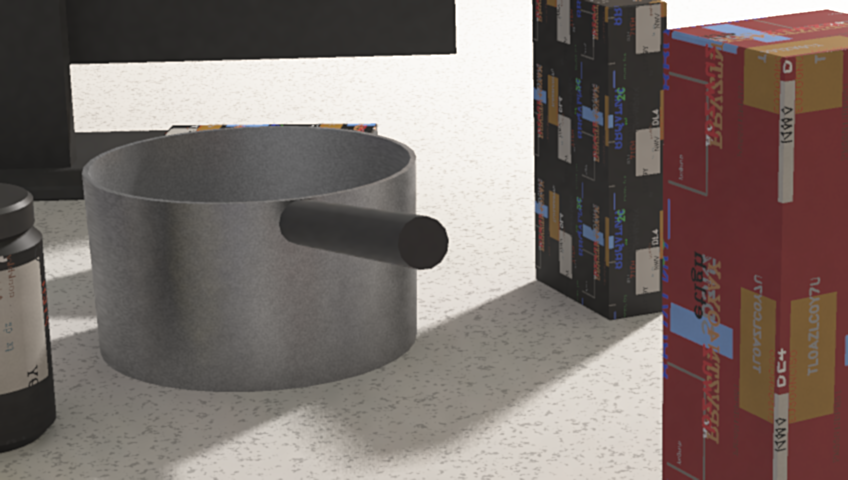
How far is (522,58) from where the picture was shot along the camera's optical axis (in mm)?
1831

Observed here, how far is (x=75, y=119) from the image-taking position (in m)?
1.633

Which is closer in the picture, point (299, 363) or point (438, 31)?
point (299, 363)

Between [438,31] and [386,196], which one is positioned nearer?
[386,196]

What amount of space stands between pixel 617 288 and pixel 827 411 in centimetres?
42.1

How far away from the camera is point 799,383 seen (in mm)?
671

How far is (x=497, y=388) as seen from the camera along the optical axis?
1.005m

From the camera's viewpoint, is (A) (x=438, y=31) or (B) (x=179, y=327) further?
(A) (x=438, y=31)

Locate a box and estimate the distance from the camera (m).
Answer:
(599, 152), 1.086 m

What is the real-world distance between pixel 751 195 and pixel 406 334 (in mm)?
414

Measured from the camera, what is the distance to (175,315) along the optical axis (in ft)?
3.297

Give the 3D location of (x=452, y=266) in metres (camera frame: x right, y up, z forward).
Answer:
(0.017, -0.015, 1.209)

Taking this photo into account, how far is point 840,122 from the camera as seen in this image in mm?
654

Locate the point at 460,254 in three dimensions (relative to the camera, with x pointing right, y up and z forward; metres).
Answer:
(0.022, -0.009, 1.233)

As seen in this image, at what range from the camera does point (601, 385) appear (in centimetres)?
100.5

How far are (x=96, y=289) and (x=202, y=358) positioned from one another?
0.080 meters

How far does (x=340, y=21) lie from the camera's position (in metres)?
1.431

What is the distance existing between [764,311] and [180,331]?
40.8 cm
